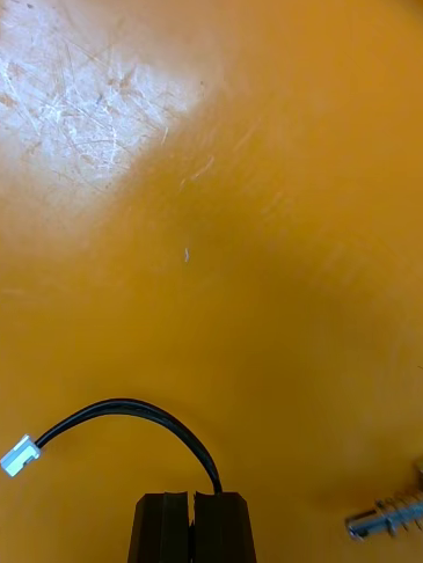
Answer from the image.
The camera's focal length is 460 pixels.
Quick one: depth of the surface at (77, 477)? In mm, please. Reply in plain English. Answer: It's 116 mm away.
Compute the norm of the vector from the surface at (204, 437) to the surface at (140, 81). In mm, please. Reply in plain English. Answer: I get 87 mm.
Can you tell how far the surface at (231, 402) is from the camera? In mm, please. Reply in plain English. Answer: It's 115 mm away.
Depth reading at the surface at (204, 437)? In mm, please. Reply in plain English. Answer: I'd say 116 mm.
Quick one: depth of the surface at (141, 416)? In mm, please. Reply in plain English. Answer: Roughly 114 mm.
Please report the distance between the lens and the surface at (22, 316). In mm, please. Reply in plain English. Answer: 109 mm.
Could you estimate how far the surface at (257, 52) is from the camera? In mm, please. Reply in plain English. Answer: It's 105 mm away.
